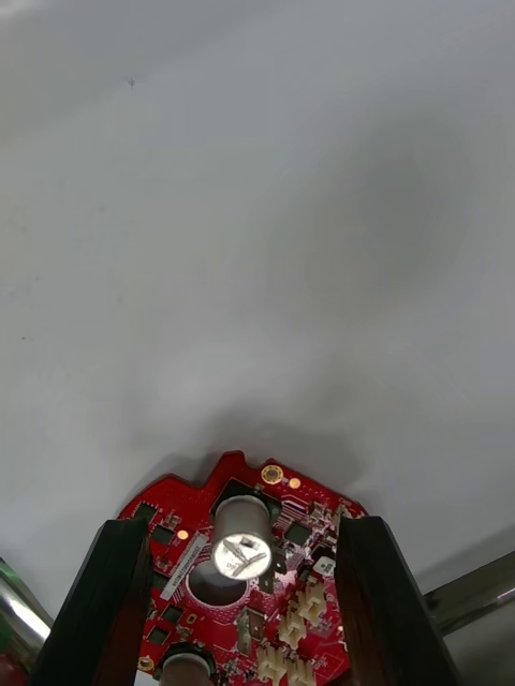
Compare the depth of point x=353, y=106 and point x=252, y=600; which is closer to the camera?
point x=353, y=106
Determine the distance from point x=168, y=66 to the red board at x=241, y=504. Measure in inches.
I get 4.4 inches.
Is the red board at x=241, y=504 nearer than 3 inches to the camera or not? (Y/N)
N.
